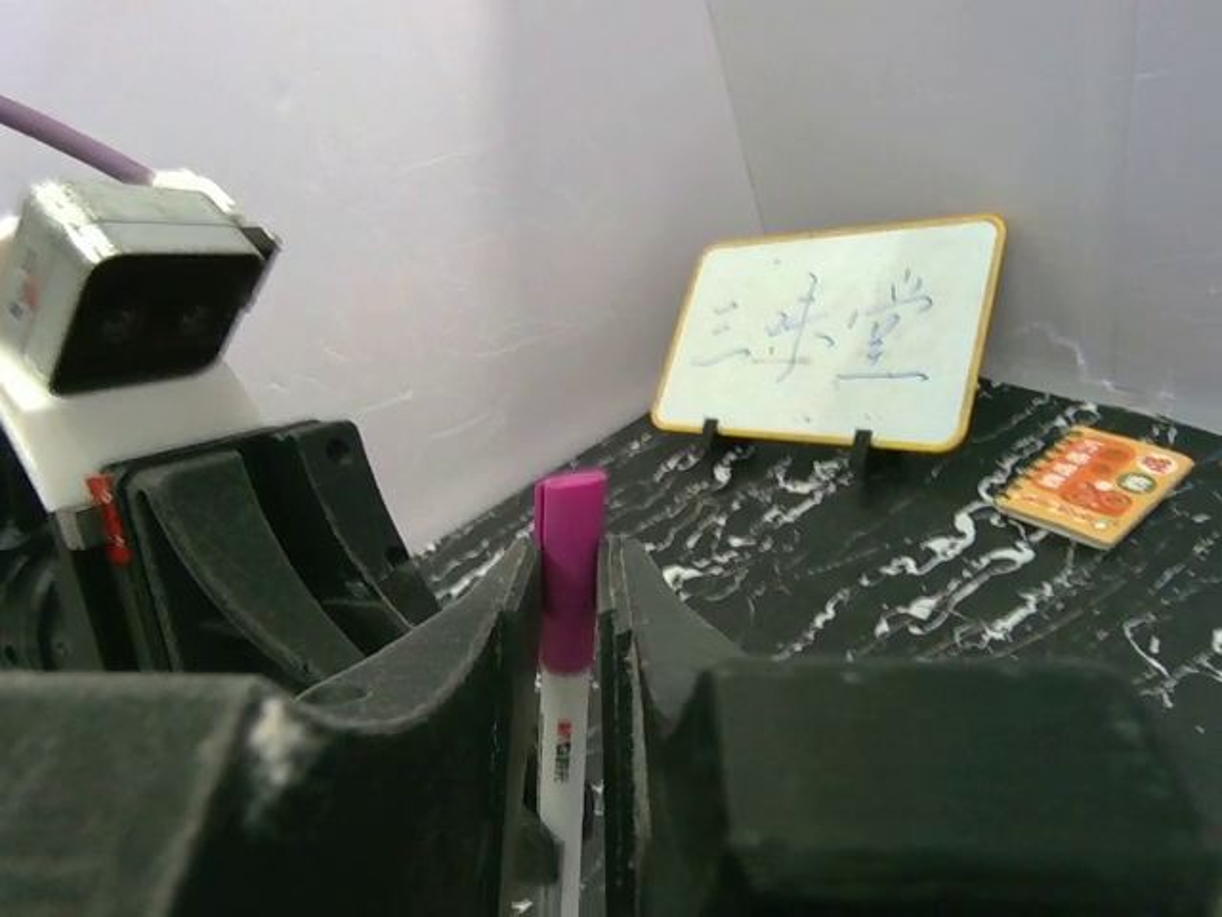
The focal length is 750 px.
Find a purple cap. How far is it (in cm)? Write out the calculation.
Pixel: (569, 501)
Edge pixels: (570, 472), (570, 673)
Size in the image = 673 - 472 = 201 px
Actual size: about 4.0 cm
Depth = focal length * actual size / size in the image = 750 * 4.0 / 201 = 14.9 cm
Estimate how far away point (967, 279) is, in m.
0.608
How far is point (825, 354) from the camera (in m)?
0.662
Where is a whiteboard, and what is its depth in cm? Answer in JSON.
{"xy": [825, 335], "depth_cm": 66.9}
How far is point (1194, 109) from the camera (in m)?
0.467
